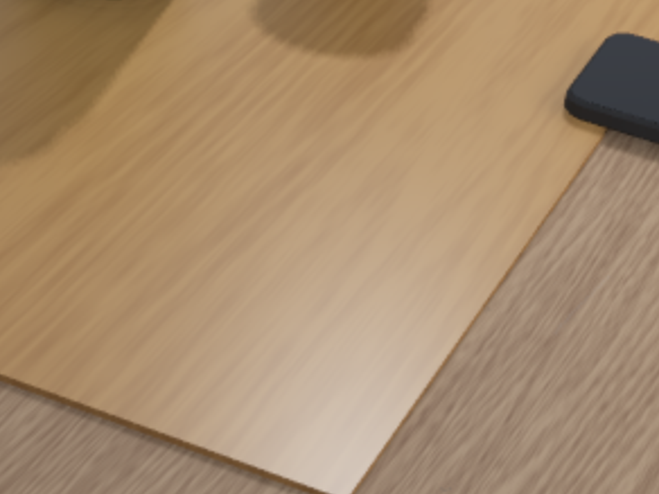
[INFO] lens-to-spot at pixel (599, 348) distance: 70 centimeters
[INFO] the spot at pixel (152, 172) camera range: 75 centimeters
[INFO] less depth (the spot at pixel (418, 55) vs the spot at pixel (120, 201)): the spot at pixel (120, 201)
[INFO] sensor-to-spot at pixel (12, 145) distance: 75 centimeters
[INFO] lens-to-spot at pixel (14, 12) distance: 84 centimeters
